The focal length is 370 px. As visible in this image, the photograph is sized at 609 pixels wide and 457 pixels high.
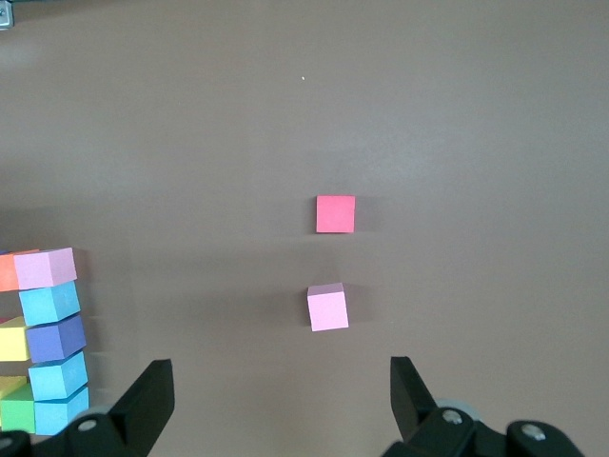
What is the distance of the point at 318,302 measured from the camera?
23.59 inches

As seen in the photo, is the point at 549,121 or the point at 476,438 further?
the point at 549,121

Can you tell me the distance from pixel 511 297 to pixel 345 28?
54.2cm

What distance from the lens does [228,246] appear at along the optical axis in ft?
2.17

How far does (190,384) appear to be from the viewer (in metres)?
0.69

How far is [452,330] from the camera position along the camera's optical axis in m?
0.65

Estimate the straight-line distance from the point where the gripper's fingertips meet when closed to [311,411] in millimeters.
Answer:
586

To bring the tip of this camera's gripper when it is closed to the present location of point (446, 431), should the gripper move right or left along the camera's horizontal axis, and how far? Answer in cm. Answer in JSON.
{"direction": "right", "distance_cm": 4.9}

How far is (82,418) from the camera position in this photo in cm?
10.8

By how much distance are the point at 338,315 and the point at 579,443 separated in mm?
501

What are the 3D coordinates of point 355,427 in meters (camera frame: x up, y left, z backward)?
(-0.367, -0.090, -0.678)

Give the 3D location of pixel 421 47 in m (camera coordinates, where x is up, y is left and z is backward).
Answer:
(0.304, -0.190, -0.609)

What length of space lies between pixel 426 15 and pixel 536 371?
0.64 meters

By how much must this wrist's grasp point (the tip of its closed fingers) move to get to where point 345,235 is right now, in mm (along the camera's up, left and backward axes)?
(50, -79, -482)

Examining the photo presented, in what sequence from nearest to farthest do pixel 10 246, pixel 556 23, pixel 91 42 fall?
pixel 556 23 → pixel 91 42 → pixel 10 246

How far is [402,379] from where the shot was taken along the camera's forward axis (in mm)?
132

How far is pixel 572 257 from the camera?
625 mm

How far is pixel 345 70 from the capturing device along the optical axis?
2.033 feet

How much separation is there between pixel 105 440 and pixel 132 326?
0.66 metres

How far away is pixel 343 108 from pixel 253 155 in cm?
17.4

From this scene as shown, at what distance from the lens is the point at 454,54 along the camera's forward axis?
60.6 cm

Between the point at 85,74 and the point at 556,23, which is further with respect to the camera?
the point at 85,74

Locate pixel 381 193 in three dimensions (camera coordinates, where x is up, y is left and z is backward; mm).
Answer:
(62, -128, -635)

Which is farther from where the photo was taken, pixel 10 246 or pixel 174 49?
pixel 10 246

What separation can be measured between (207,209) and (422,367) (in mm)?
478

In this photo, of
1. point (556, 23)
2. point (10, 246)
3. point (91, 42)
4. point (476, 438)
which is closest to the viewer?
point (476, 438)

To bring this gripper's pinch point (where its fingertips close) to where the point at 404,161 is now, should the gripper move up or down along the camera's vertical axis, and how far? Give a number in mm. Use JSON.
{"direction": "up", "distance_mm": 177}
